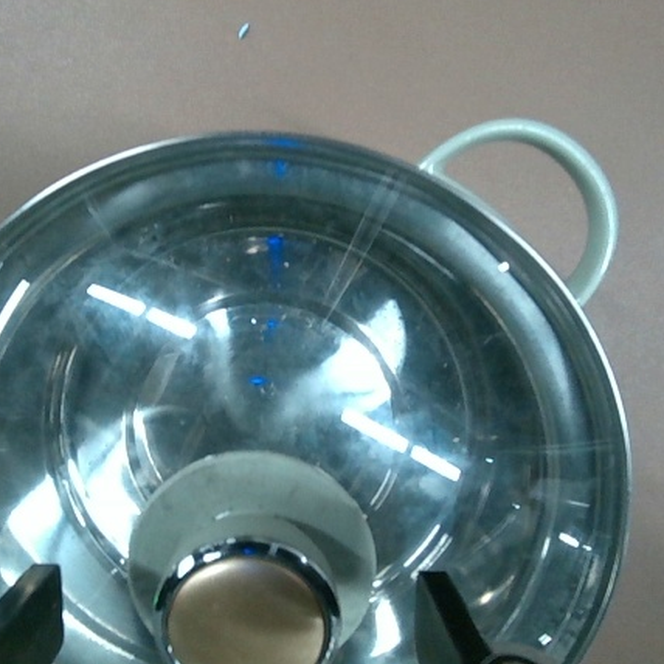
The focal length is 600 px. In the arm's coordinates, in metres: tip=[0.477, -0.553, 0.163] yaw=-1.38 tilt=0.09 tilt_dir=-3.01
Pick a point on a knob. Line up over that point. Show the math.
Knob: pixel (250, 624)
Going straight down, the gripper lands at: (240, 601)
Offset right in the image ≈ 0.005 m
Offset up in the image ≈ 0.011 m, ignoring height (the point only appears below the landing spot because of the viewpoint)
Image right, in the arm's axes = (cos(yaw), sin(yaw)) = (cos(-1.38), sin(-1.38)) = (0.190, -0.982)
Image up, in the arm's axes = (-sin(yaw), cos(yaw)) = (0.982, 0.190)
Move = offset right * image right + offset up * image up = 0.005 * (0.190, -0.982) + 0.011 * (0.982, 0.190) = (0.012, -0.003) m
New position = tip + move = (0.477, -0.553) + (0.012, -0.003) = (0.489, -0.556) m
Distance to move = sqrt(0.012^2 + (-0.003)^2) = 0.012 m
Lined up to begin with (within 0.02 m)? 0.012 < 0.02, so yes
